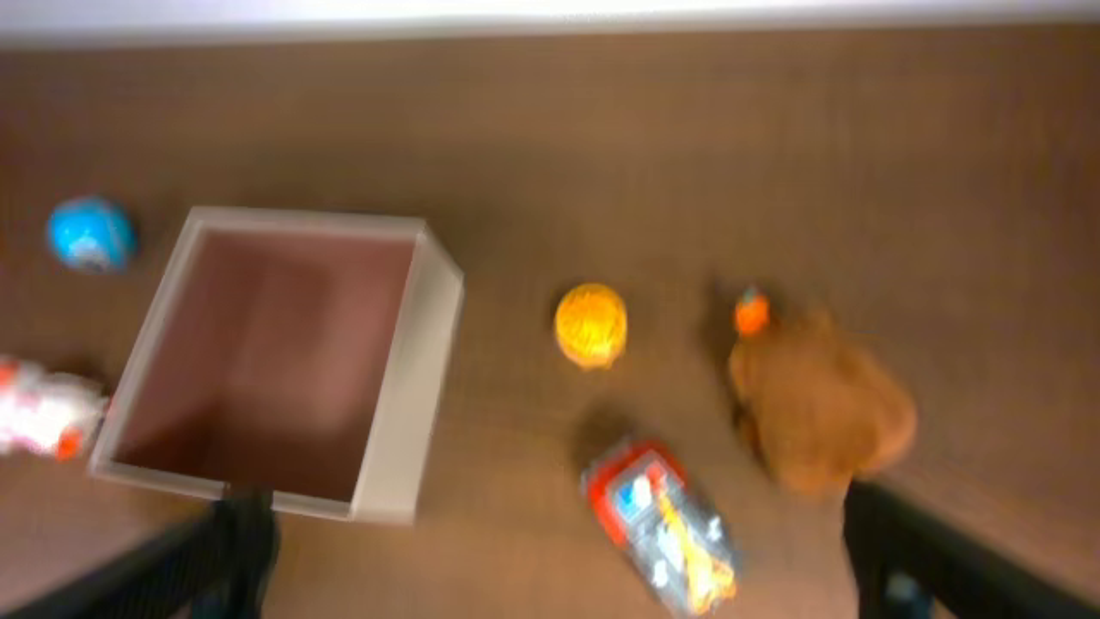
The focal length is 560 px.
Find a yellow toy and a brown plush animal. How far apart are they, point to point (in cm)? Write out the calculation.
Yellow toy: pixel (590, 318), depth: about 40.7 cm
Brown plush animal: pixel (831, 411), depth: about 30.9 cm
Difference in the image plane: about 13.6 cm
Depth difference = 40.7 - 30.9 = 9.8 cm
Total distance = sqrt(difference in the image plane^2 + depth difference^2) = sqrt(13.6^2 + 9.8^2) = 16.8 cm
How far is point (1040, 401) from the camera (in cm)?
36.8
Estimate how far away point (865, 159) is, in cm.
45.0
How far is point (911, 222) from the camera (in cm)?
42.5
